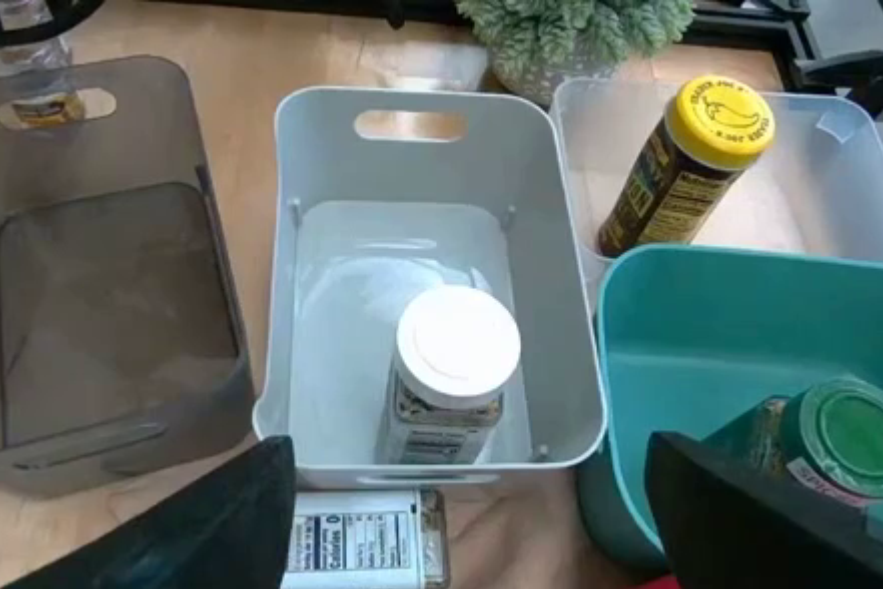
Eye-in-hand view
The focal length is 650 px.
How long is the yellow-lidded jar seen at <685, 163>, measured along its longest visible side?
Approximately 4.4 inches
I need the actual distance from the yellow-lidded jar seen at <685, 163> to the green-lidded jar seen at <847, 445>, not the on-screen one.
Approximately 5.9 inches
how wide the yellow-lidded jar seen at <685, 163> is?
Approximately 1.8 inches
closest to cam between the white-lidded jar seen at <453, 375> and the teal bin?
The white-lidded jar
